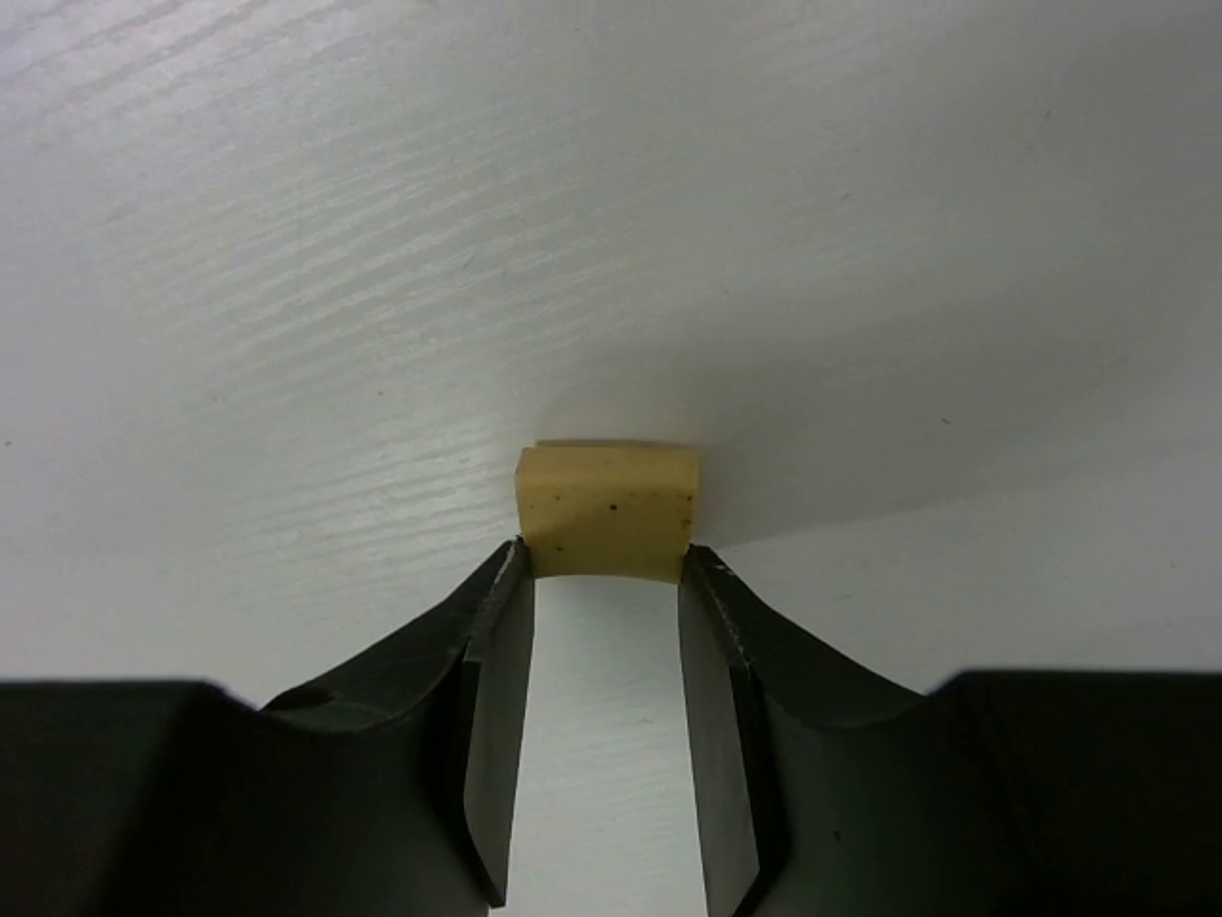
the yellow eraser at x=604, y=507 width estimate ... 3 centimeters
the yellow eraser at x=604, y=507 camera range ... 14 centimeters
